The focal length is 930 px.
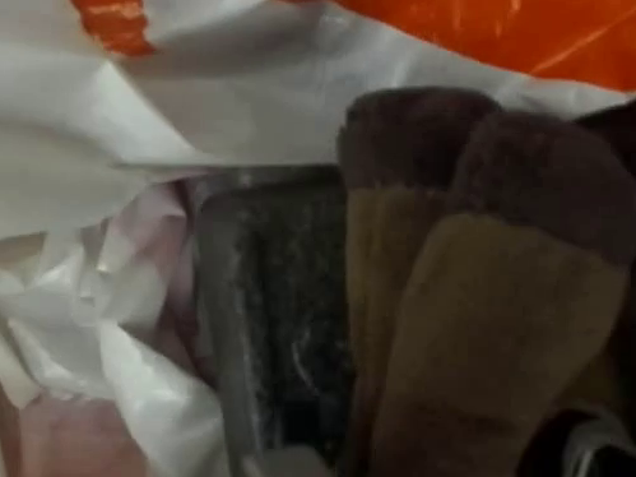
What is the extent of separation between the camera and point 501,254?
0.14 metres

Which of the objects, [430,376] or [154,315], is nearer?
[430,376]

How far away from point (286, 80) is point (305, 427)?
2.82 inches

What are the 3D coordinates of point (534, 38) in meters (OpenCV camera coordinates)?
(0.039, -0.036, 0.176)

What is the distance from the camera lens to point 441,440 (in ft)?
0.47

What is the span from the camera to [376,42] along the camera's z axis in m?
0.18

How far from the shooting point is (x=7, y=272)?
0.635ft

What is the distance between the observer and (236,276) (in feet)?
0.62

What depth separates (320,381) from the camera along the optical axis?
0.19 meters

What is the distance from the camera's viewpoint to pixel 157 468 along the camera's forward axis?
8.44 inches

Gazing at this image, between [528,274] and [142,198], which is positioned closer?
[528,274]

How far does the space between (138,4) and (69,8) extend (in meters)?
0.01

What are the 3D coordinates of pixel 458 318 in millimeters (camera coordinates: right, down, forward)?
(21, 12, 143)

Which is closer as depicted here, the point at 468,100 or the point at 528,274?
the point at 528,274

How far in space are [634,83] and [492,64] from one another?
2.5 cm

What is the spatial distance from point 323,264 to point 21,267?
6.3 cm

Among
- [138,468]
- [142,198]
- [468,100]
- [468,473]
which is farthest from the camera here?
[138,468]

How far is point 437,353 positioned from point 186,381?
0.08m

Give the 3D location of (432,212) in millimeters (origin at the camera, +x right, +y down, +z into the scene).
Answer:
(19, -4, 155)

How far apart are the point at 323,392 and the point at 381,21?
75mm

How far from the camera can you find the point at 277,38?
0.18 metres

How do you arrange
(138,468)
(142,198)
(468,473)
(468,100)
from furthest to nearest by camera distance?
(138,468) → (142,198) → (468,100) → (468,473)

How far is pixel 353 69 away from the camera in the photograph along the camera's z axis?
18.3 centimetres
